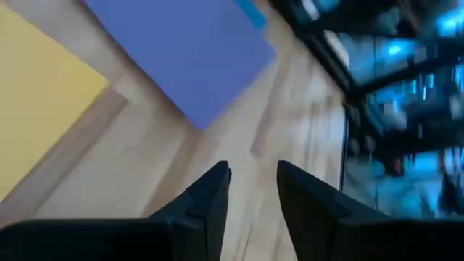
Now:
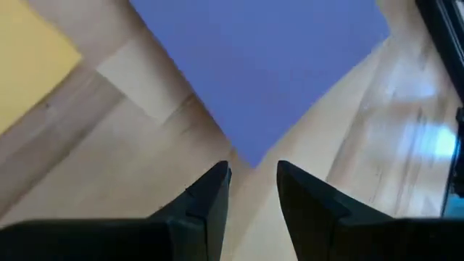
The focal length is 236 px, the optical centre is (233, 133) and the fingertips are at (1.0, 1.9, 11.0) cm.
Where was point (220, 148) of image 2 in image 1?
[182, 125]
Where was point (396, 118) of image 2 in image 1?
[296, 112]
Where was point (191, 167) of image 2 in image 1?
[167, 137]
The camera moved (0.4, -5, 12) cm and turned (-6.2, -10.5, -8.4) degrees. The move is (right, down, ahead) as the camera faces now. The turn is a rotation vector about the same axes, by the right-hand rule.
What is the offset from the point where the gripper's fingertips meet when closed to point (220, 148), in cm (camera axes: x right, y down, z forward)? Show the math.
In image 1: (182, 125)
Lens distortion: small
With the camera's turn undone = (182, 125) rotated by (6.2, 10.5, 8.4) degrees = (229, 96)
Shift in y = 96 - 148 = -52 px
Pixels from centre = 96 - 133 = -37 px
Depth = (focal length * move down - pixels from centre * move ahead) / shift = (236 * (-5) - (-37) * 12) / (-52) = (-1180 - (-444)) / (-52) = -736 / (-52) = 14.2 cm
Right of the camera = (x - centre x) * depth / focal length = (220 - 233) * 14.2 / 236 = -0.8 cm
Down from the camera = (y - centre y) * depth / focal length = (148 - 133) * 14.2 / 236 = 0.9 cm
Offset = (right, down, depth) - fingertips = (-0.8, 0.9, 14.2) - (1.0, 1.9, 11.0) = (-1.8, -1.0, 3.2) cm
Would the fingertips close on that exact spot? no
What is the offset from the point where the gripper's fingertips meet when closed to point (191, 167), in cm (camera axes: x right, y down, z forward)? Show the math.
In image 1: (167, 137)
Lens distortion: small
With the camera's turn undone = (167, 137) rotated by (6.2, 10.5, 8.4) degrees = (213, 105)
Shift in y = 105 - 167 = -62 px
Pixels from centre = 105 - 133 = -28 px
Depth = (focal length * move down - pixels from centre * move ahead) / shift = (236 * (-5) - (-28) * 12) / (-62) = (-1180 - (-336)) / (-62) = -844 / (-62) = 13.6 cm
Right of the camera = (x - centre x) * depth / focal length = (191 - 233) * 13.6 / 236 = -2.4 cm
Down from the camera = (y - centre y) * depth / focal length = (167 - 133) * 13.6 / 236 = 2.0 cm
Offset = (right, down, depth) - fingertips = (-2.4, 2.0, 13.6) - (1.0, 1.9, 11.0) = (-3.4, 0.1, 2.6) cm
Would the fingertips close on that exact spot? no
